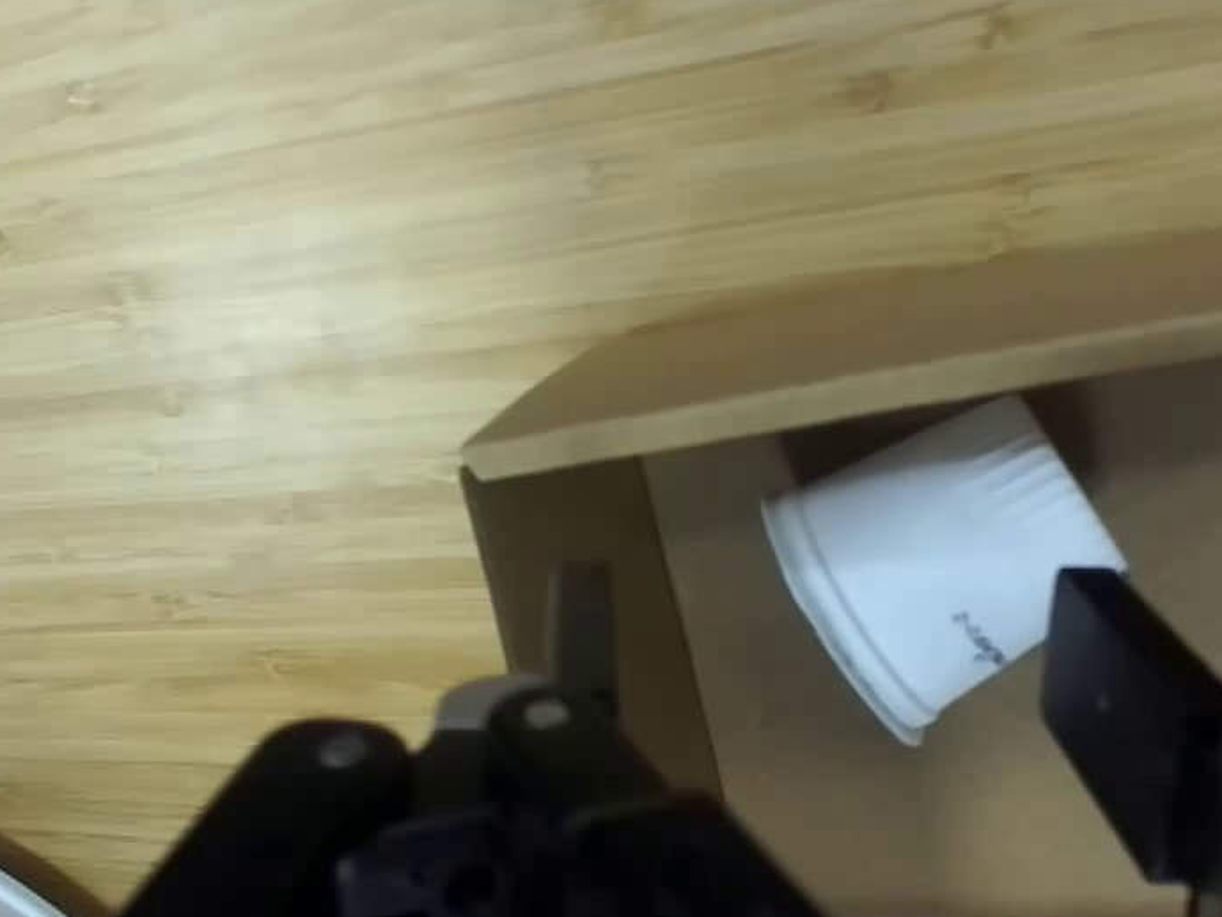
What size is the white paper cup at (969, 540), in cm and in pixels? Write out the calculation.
True size ≈ 4.7 cm
Edge pixels: (820, 638), (1069, 475)
Size in the image = √((1069 − 820)² + (638 − 475)²) = 298 px
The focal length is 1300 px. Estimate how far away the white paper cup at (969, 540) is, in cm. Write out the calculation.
Distance = focal length × true size / size in the image = 1300 × 4.7 / 298 = 20.5 cm
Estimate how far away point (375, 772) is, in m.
0.11
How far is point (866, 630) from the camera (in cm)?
20.9
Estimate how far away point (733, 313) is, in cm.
24.5
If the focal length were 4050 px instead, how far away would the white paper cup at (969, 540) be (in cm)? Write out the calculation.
Distance = focal length × true size / size in the image = 4050 × 4.7 / 298 = 63.9 cm
